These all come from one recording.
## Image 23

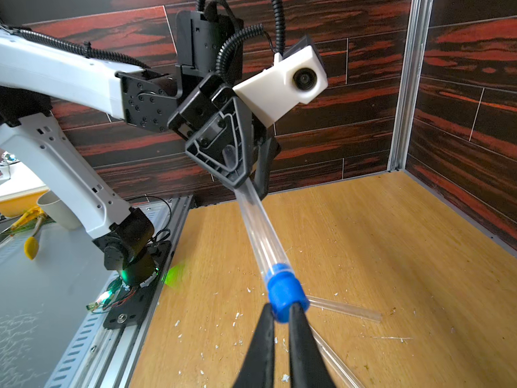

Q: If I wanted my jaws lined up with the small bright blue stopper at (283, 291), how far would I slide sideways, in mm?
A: right by 2 millimeters
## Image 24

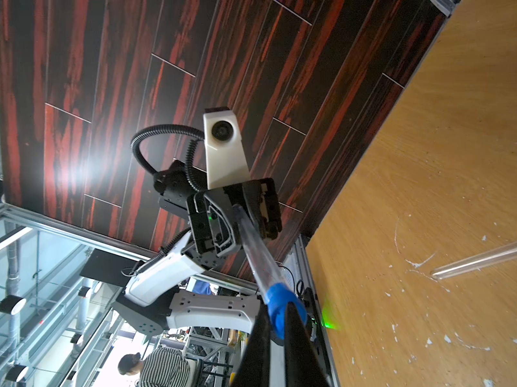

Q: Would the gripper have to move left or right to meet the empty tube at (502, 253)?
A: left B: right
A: B
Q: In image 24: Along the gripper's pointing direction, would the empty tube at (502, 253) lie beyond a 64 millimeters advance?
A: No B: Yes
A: B
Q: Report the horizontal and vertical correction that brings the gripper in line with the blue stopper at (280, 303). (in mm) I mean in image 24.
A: right by 3 millimeters, up by 0 millimeters
